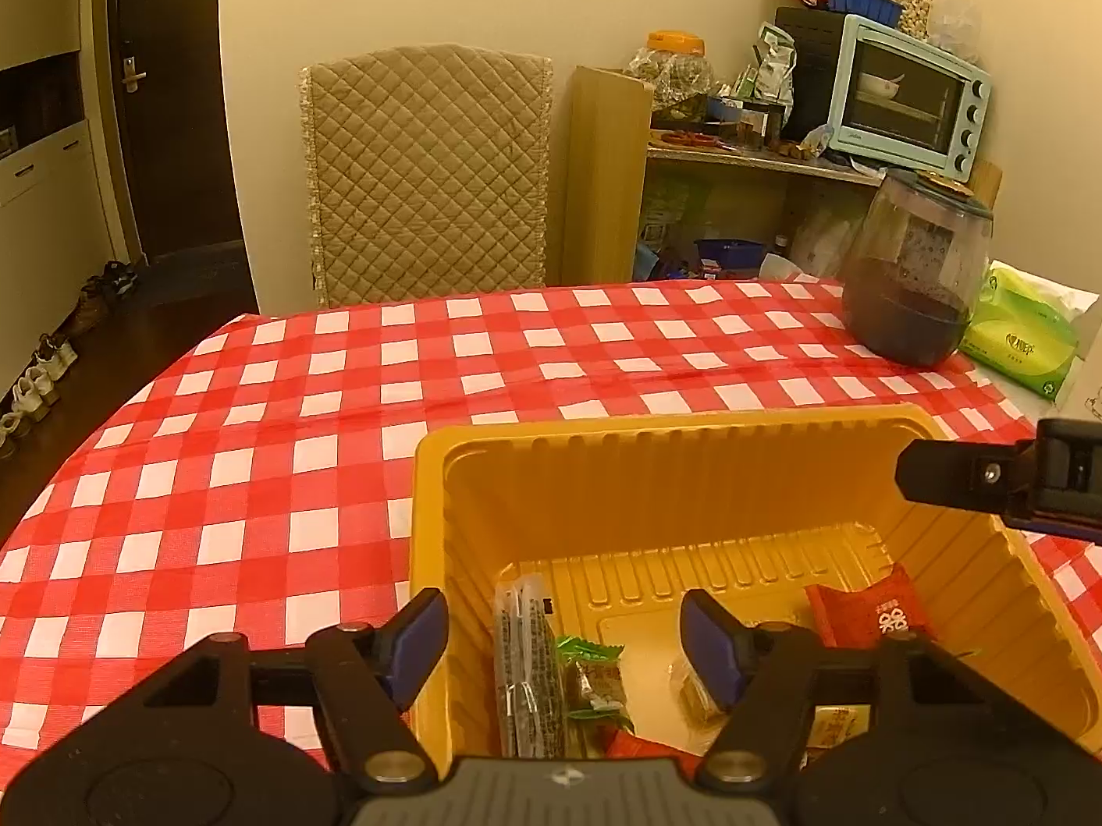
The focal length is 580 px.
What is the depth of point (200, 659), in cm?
7.9
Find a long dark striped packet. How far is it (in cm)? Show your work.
Pixel: (527, 668)
Edges: (494, 670), (558, 664)
Span in the image = √((558 - 494)² + (670 - 664)²) = 64 px
Physical span ≈ 2.3 cm
Depth = focal length · physical span / span in the image = 580 · 2.3 / 64 = 20.8 cm
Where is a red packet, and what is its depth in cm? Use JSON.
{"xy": [871, 609], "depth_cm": 23.6}
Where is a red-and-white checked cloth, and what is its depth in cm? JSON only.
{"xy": [270, 434], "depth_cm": 33.6}
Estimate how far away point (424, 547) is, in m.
0.204
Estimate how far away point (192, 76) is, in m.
1.830
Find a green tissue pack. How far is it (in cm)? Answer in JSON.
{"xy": [1027, 332], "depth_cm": 44.7}
